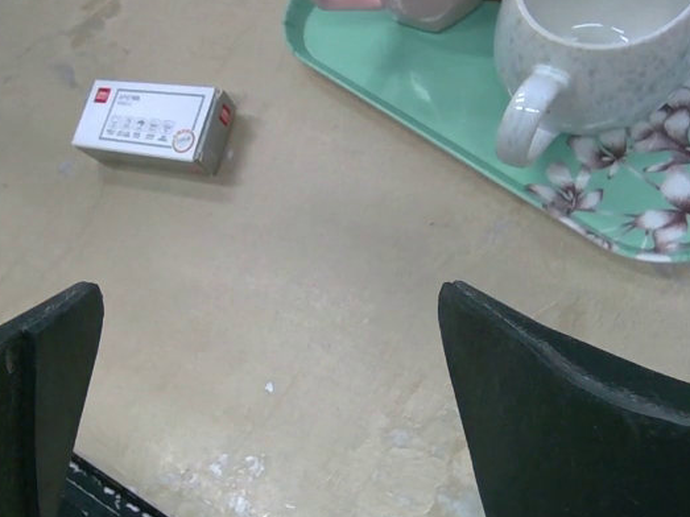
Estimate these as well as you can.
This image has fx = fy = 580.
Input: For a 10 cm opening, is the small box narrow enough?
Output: Yes.
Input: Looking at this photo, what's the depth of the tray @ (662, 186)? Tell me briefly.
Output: Roughly 29.9 cm from the viewpoint.
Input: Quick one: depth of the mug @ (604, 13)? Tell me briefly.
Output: 29.5 cm from the camera.
